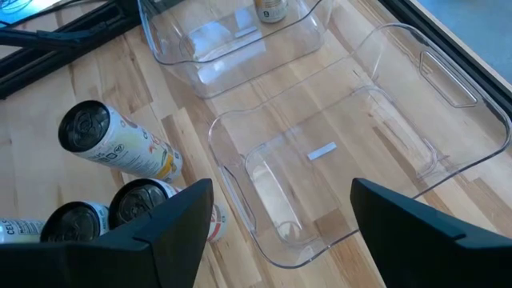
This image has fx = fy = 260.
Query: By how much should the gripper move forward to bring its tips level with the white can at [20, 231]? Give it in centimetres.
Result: 10.2 centimetres.
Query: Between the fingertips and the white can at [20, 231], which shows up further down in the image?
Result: The white can at [20, 231].
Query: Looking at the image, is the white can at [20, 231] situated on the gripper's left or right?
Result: Left.
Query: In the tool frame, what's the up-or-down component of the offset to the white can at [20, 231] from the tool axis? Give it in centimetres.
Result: 10.7 centimetres down.
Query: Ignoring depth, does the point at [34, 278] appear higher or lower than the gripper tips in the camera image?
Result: Lower.
